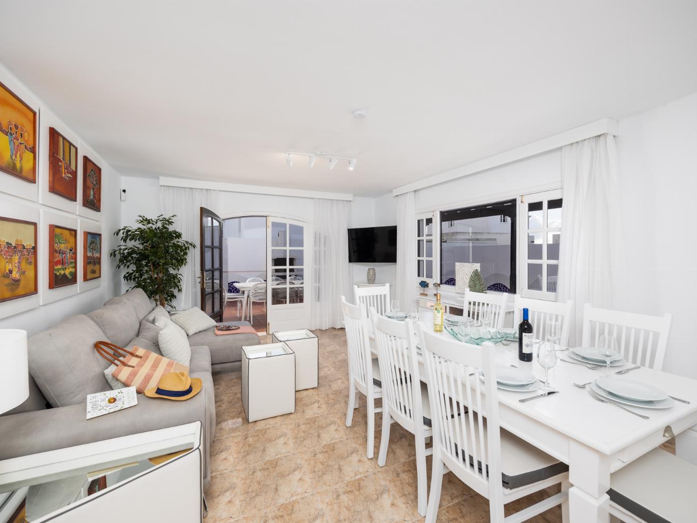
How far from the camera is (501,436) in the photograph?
1646 mm

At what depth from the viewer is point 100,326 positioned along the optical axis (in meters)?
2.39

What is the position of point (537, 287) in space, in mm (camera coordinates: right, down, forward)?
(2049, 283, 3500)

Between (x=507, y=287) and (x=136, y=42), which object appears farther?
(x=507, y=287)

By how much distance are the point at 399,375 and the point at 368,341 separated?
1.21ft

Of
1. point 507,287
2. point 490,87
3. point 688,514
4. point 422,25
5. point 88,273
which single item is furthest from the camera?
point 507,287

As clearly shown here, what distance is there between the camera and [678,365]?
246cm

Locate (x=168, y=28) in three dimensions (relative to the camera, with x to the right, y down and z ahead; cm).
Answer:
(-92, -119, 165)

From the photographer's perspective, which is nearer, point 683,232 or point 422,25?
point 422,25

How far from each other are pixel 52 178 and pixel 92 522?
102 inches

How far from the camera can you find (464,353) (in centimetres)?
131

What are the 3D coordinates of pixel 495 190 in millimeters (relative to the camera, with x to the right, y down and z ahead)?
(1789, -864, 3923)

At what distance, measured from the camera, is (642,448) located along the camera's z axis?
1.24 meters

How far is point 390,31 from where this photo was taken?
5.50 feet

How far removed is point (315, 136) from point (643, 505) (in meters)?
3.19

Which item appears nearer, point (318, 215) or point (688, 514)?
point (688, 514)

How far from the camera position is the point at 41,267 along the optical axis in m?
2.32

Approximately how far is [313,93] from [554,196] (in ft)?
8.48

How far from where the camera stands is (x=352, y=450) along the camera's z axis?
2360 millimetres

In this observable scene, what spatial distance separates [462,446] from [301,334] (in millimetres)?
2273

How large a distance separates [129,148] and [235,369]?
9.05 feet

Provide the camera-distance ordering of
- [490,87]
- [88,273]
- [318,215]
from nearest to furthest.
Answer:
[490,87], [88,273], [318,215]

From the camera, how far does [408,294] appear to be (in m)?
5.34
